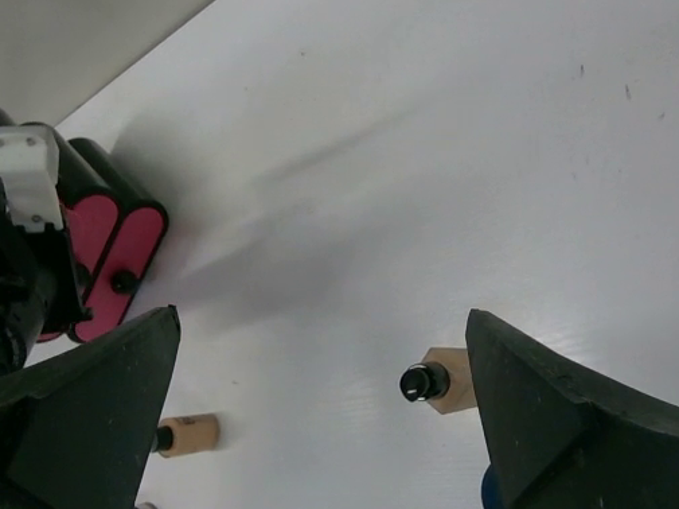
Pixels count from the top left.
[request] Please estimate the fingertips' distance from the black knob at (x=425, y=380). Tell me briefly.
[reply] Measured from the fingertips, the black knob at (x=425, y=380) is 182 mm away.
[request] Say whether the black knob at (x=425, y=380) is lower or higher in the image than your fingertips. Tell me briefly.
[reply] The black knob at (x=425, y=380) is lower in the image.
